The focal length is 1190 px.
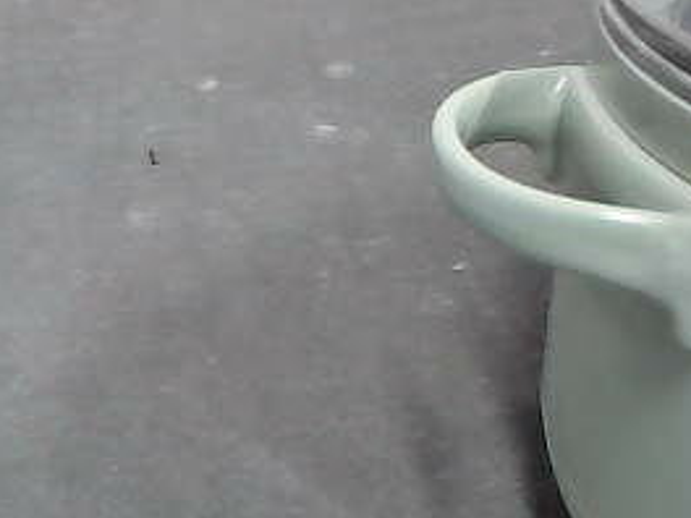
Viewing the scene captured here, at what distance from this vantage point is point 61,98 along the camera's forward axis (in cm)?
58.0

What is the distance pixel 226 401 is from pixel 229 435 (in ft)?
0.056

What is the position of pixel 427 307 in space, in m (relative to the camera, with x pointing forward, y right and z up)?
(0.397, 0.027, -0.016)

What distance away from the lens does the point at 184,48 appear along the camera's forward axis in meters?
0.626

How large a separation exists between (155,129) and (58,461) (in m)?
0.238

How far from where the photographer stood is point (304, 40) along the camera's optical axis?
2.049 ft

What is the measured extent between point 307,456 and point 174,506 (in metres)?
0.041

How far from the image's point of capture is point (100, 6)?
0.698 meters

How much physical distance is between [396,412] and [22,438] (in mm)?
111

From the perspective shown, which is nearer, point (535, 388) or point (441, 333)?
point (535, 388)

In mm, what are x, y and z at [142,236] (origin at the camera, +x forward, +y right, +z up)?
(453, -78, 9)

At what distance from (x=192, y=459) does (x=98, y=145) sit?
23.5 centimetres

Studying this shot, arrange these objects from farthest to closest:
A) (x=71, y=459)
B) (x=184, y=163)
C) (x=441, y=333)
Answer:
(x=184, y=163) > (x=441, y=333) > (x=71, y=459)

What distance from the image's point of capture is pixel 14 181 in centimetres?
50.0

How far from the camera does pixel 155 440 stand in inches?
13.42

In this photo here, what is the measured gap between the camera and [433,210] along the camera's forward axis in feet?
1.498

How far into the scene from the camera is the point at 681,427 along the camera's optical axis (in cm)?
21.9

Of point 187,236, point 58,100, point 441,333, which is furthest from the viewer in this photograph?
point 58,100

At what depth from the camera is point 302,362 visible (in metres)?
0.373

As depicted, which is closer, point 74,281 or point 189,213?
point 74,281

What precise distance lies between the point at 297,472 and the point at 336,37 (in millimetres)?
344

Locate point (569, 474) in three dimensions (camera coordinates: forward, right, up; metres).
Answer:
(0.271, 0.051, -0.049)

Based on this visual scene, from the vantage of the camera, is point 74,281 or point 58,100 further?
point 58,100
